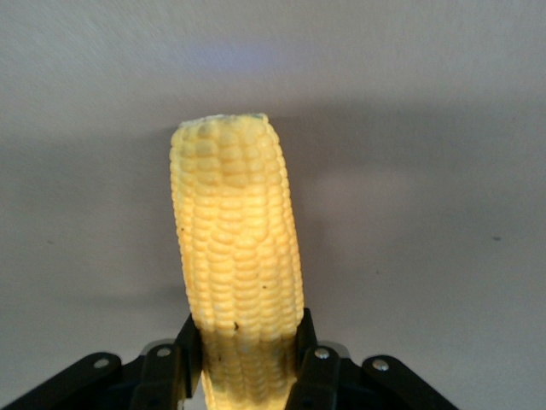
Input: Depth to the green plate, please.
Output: No green plate in view, so I can't say.
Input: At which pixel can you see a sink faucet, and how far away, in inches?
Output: I can't answer that: there isn't a sink faucet in the photo.
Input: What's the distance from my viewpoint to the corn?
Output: 4.7 inches
